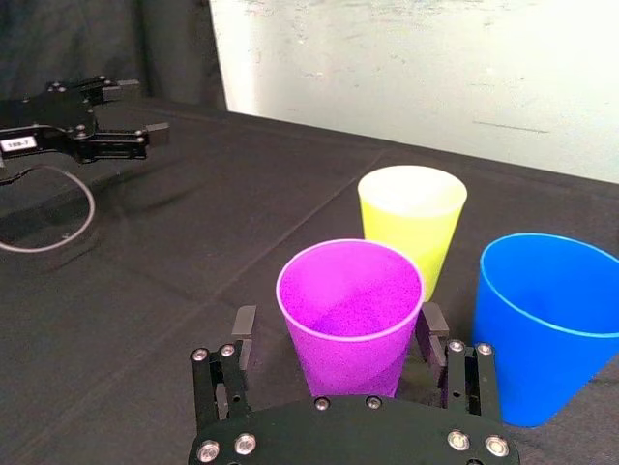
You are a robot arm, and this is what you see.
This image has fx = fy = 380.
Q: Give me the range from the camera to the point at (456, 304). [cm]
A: 26.1 centimeters from the camera.
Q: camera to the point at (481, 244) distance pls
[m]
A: Somewhere near 0.314 meters.
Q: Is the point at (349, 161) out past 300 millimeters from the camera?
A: yes
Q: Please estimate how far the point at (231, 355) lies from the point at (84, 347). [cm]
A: Around 15.1 centimeters.
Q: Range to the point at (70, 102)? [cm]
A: Estimated at 31.7 centimeters.
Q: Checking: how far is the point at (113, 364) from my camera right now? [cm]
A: Roughly 23.6 centimeters.
